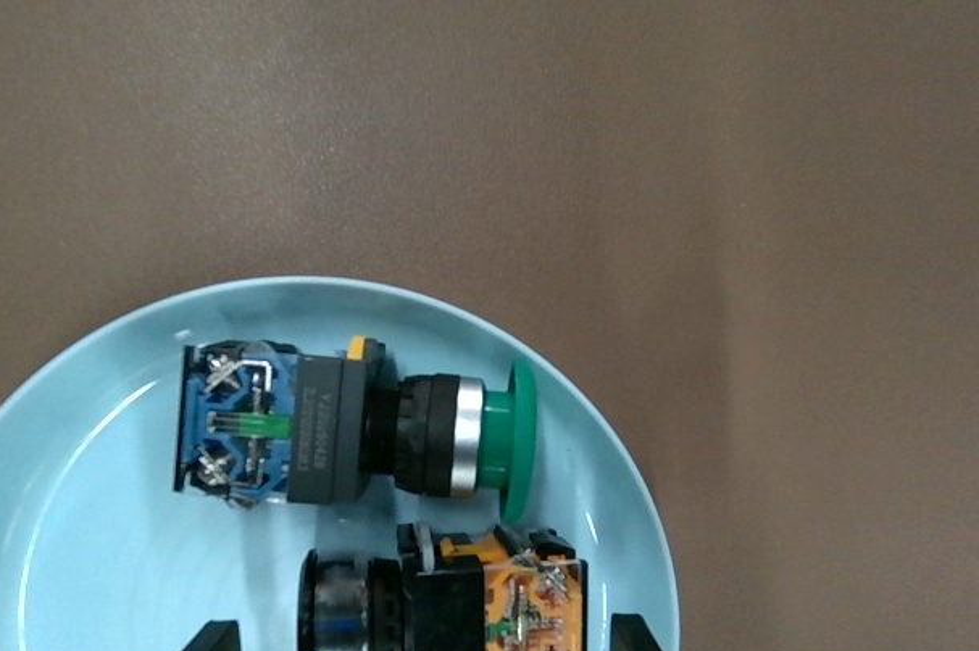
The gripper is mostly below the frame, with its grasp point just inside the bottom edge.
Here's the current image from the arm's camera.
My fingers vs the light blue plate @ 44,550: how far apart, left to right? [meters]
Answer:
Best guess: 0.099 meters to the left.
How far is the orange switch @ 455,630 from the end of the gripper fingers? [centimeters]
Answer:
About 2.5 centimeters from the orange switch @ 455,630.
